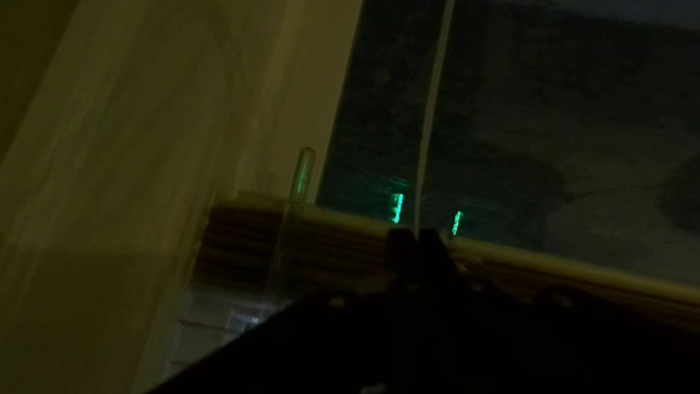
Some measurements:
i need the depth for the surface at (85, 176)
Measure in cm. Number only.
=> 26.1
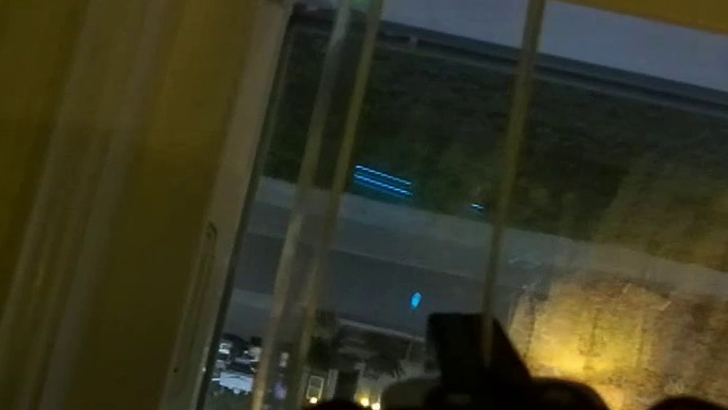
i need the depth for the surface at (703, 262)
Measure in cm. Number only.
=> 29.2
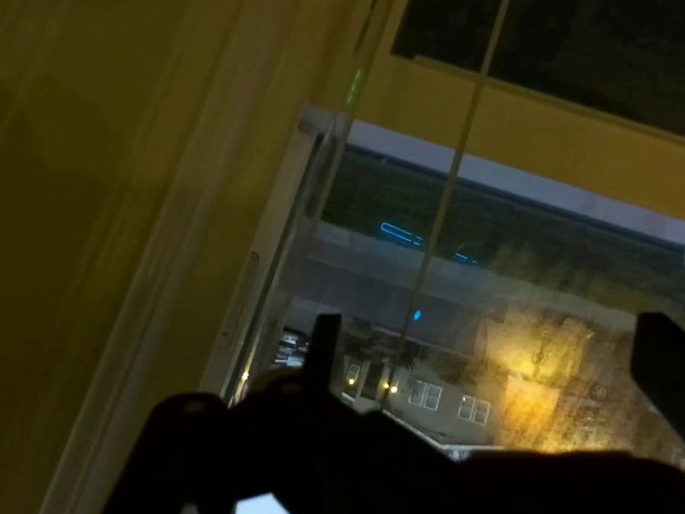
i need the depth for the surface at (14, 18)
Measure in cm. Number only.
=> 21.5
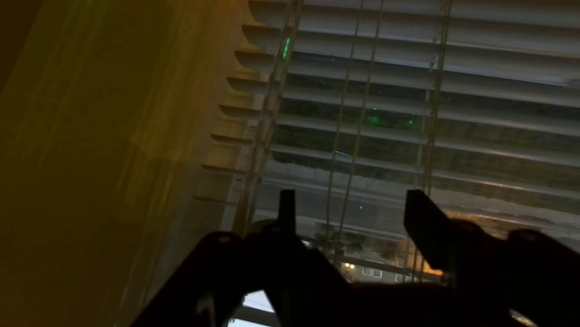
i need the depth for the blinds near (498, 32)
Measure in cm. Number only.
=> 20.3
